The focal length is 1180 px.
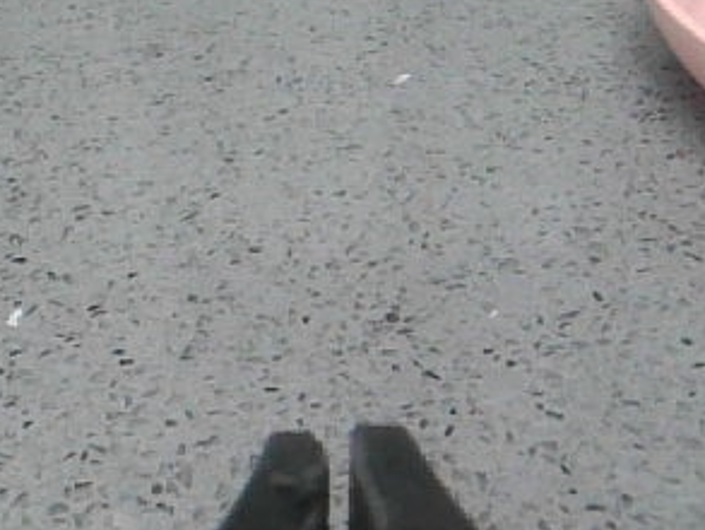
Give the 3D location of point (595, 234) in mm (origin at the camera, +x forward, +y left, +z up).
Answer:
(238, -49, 6)

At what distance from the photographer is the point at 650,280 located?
22.5 centimetres

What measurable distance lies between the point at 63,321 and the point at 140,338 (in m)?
0.016

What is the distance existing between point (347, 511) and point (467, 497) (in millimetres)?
25

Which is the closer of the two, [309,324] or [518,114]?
[309,324]

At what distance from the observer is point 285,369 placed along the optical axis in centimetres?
20.6

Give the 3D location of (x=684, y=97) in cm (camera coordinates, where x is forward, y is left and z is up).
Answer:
(28.4, -7.9, 4.0)

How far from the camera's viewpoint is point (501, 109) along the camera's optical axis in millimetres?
281

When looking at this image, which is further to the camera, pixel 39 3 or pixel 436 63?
pixel 39 3

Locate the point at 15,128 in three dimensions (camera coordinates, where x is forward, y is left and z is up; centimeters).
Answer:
(27.6, 7.9, 3.2)

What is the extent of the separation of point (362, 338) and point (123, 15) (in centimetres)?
15.9

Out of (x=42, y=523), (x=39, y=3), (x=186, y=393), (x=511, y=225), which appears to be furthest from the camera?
(x=39, y=3)

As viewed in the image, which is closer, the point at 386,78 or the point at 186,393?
the point at 186,393

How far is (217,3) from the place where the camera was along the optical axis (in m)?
0.337

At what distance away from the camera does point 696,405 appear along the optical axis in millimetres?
198

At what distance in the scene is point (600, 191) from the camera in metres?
0.251

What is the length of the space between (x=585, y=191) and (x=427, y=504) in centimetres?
16.6

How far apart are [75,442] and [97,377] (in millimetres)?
16

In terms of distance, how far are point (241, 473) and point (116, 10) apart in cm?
18.7

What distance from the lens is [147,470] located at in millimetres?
187

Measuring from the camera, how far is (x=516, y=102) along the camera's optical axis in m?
0.285

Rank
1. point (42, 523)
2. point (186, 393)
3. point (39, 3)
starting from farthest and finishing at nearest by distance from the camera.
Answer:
point (39, 3) → point (186, 393) → point (42, 523)

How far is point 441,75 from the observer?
29.7cm
